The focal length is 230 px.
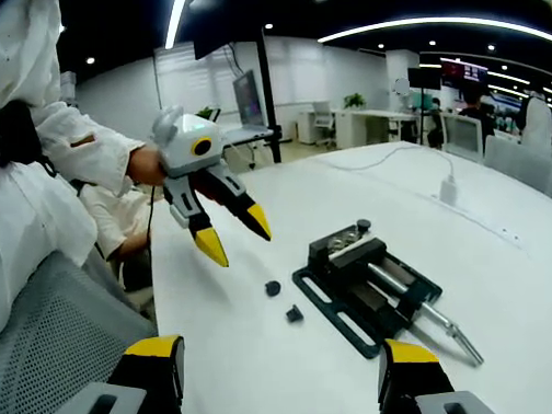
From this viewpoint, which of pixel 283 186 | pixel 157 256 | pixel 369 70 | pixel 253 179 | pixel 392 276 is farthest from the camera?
pixel 369 70

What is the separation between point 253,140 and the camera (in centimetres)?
81.2

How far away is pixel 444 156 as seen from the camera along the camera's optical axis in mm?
826

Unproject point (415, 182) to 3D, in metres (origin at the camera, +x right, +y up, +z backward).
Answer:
(0.381, 0.076, -0.555)

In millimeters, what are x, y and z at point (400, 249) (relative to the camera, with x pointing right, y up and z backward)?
(190, -61, -315)

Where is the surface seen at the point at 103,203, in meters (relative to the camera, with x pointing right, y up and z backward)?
(-0.648, 0.033, -0.703)

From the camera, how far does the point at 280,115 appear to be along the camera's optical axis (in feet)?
15.94

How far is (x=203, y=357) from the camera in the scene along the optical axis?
191 mm

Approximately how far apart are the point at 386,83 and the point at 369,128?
3.09 m

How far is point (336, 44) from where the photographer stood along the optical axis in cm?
471.9

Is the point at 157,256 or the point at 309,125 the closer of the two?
the point at 157,256

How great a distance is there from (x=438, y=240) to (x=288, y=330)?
29.0 centimetres

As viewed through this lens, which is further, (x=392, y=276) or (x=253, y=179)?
(x=253, y=179)

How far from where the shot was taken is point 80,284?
0.17 metres

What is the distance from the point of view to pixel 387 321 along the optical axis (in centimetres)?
18.4

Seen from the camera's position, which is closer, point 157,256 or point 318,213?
point 157,256

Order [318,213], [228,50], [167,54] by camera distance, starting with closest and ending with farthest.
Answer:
1. [318,213]
2. [167,54]
3. [228,50]

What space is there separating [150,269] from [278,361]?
3.045 ft

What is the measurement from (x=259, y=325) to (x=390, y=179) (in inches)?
20.98

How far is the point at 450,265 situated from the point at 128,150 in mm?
488

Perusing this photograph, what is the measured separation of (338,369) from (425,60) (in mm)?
6900

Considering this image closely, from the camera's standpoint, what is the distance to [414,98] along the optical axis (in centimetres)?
321.7

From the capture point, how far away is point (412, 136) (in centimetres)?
364.2
